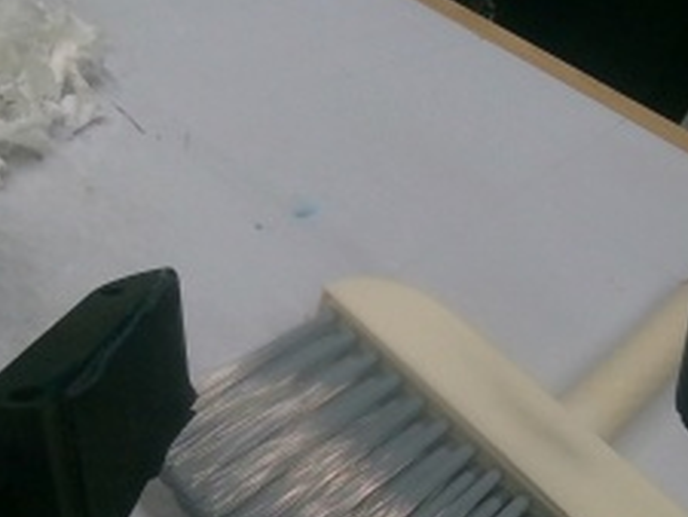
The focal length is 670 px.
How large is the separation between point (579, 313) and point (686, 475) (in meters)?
0.075

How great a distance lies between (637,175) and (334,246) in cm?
20.9

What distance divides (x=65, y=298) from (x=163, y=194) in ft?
0.206

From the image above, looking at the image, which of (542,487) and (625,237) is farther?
(625,237)

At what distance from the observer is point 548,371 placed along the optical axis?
233 mm

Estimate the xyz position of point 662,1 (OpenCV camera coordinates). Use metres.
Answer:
(0.760, -0.613, 1.565)

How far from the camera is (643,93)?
1643 mm

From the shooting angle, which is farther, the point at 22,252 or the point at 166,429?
the point at 22,252

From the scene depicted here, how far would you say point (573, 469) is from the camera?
174mm

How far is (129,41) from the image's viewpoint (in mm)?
342

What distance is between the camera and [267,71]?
13.89 inches

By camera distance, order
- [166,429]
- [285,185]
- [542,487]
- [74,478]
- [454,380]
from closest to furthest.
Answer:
[74,478], [166,429], [542,487], [454,380], [285,185]

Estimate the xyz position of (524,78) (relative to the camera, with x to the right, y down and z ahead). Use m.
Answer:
(0.120, -0.119, 0.438)

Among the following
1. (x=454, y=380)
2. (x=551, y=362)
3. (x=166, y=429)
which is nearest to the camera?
(x=166, y=429)

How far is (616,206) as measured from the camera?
0.338 metres

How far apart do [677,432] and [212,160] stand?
206 millimetres

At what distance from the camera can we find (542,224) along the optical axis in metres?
0.306

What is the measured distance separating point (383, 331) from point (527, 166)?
18.4cm

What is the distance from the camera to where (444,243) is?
276 mm

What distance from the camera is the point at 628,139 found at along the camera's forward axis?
407mm

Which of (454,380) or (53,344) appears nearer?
(53,344)

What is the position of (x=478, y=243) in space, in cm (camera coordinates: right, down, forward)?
(5.8, -0.6, 28.2)

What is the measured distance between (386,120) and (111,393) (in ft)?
0.943
